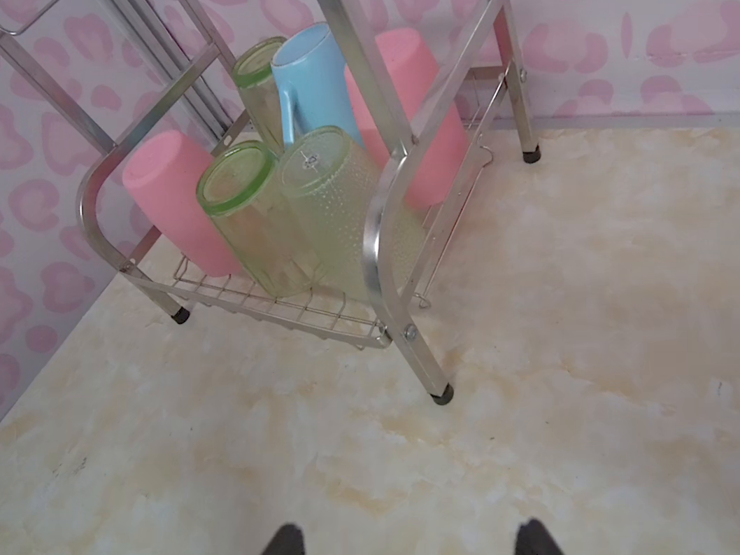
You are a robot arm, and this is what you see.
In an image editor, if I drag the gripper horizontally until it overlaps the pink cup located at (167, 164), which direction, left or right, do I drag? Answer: left
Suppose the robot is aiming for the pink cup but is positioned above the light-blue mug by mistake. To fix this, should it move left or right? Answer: left
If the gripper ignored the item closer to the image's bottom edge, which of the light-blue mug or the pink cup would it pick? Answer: the light-blue mug
